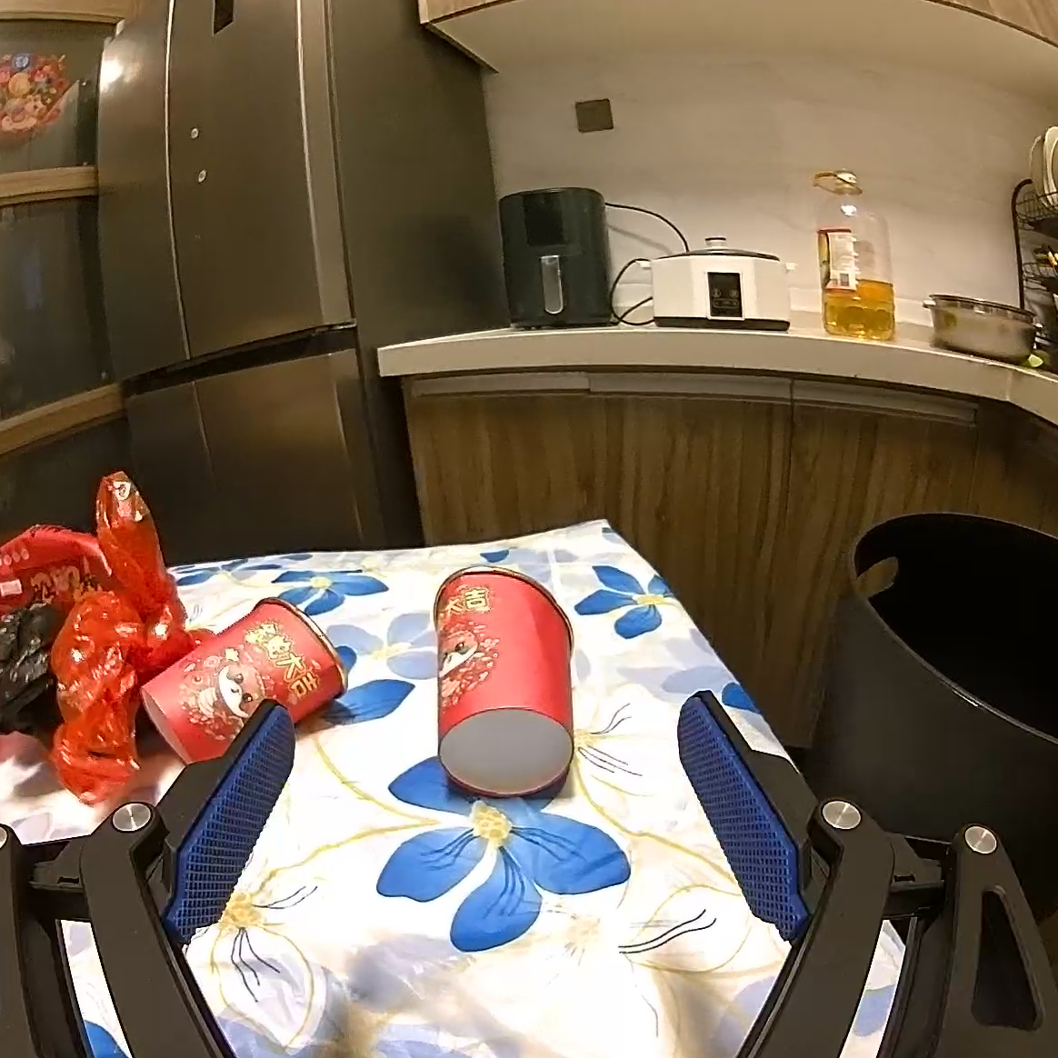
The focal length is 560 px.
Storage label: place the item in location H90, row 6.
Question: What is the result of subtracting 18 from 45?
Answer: It is 27

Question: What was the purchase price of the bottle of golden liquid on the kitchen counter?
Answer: The photo does not show what the bottle cost.

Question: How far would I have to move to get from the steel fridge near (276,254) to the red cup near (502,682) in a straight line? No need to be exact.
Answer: 81 cm

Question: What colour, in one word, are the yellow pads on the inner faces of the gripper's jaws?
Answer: Blue

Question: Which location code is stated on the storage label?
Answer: Location H90

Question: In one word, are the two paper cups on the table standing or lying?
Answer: Lying

